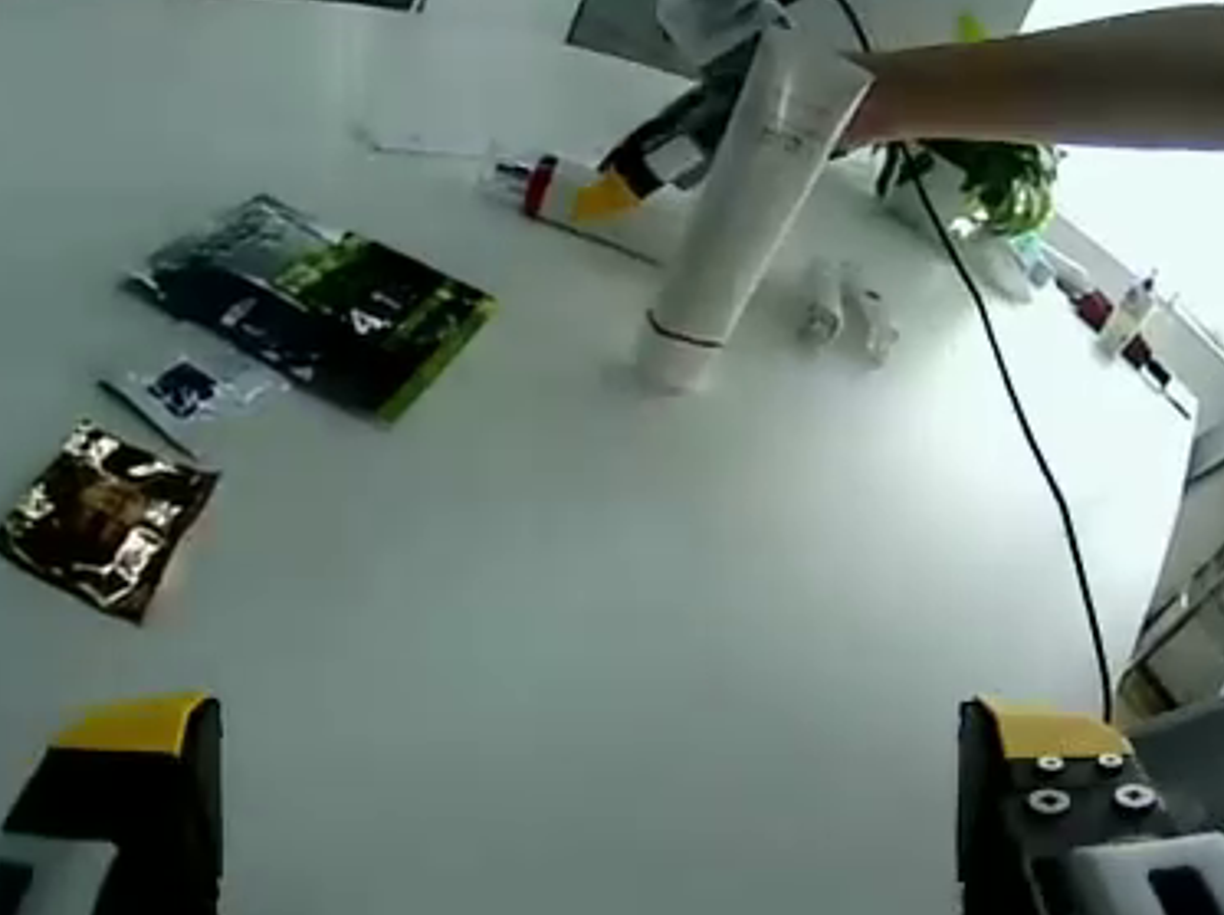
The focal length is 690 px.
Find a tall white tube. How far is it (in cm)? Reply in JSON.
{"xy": [799, 100], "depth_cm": 26.8}
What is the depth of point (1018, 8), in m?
1.926
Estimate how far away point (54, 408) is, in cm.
20.0
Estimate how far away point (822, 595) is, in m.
0.280
